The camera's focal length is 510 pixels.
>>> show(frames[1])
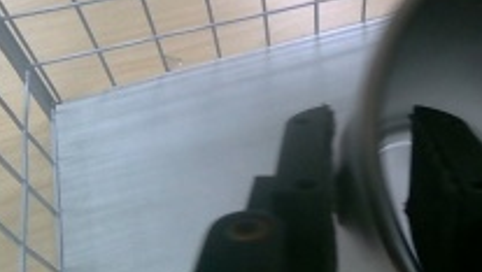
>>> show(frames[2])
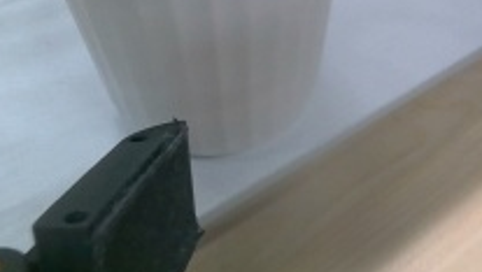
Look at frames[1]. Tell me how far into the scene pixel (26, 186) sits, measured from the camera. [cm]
19.7
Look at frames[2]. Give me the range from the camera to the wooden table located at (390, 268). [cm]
18.2
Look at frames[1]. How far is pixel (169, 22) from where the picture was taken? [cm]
29.3
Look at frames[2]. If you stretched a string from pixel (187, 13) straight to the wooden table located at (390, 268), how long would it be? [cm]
11.8
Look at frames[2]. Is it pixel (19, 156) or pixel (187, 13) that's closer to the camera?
pixel (187, 13)
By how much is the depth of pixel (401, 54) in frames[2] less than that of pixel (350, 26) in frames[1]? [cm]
3.9
